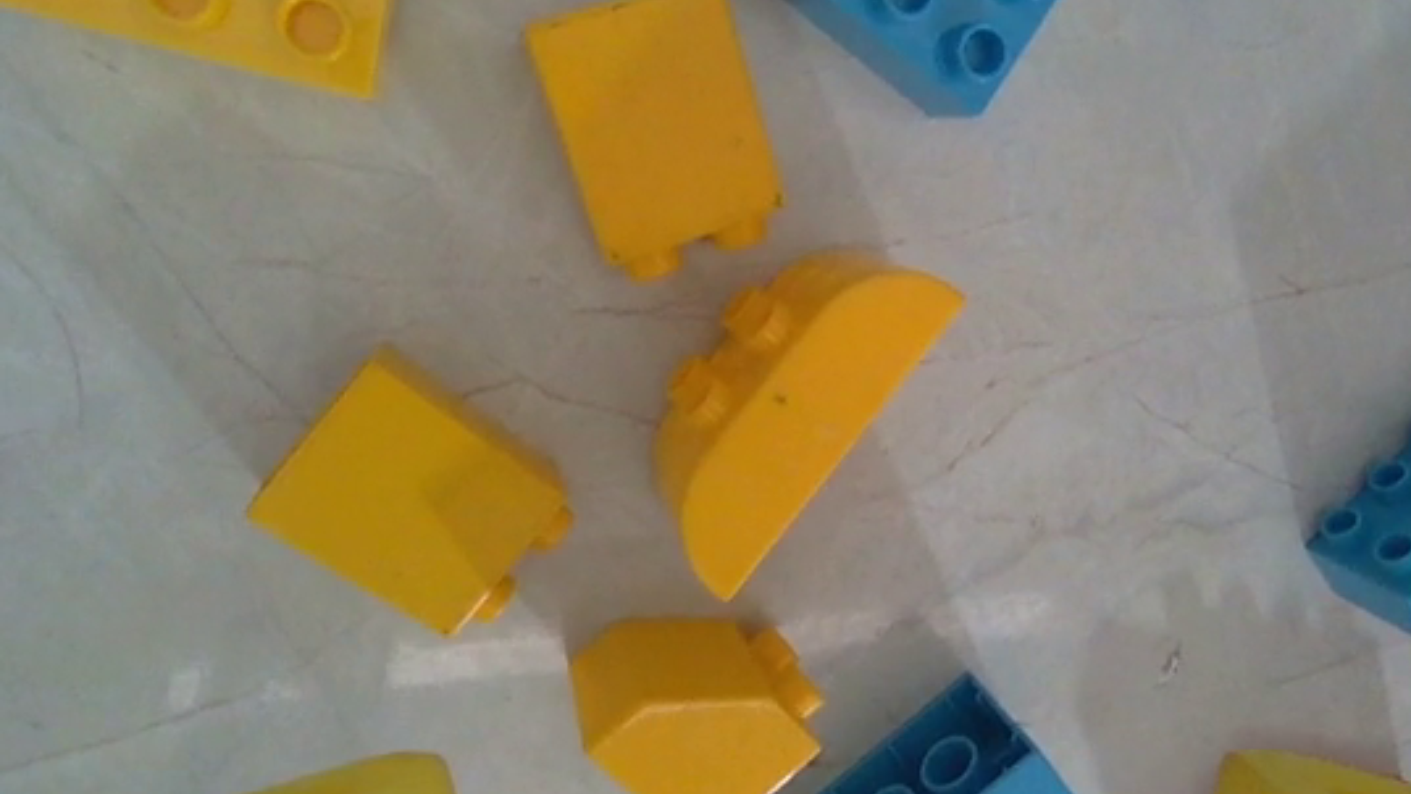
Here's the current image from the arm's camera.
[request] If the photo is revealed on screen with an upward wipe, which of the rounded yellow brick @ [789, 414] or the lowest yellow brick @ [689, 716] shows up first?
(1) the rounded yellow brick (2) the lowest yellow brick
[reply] (2)
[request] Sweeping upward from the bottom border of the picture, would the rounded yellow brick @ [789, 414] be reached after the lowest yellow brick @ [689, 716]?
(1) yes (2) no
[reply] (1)
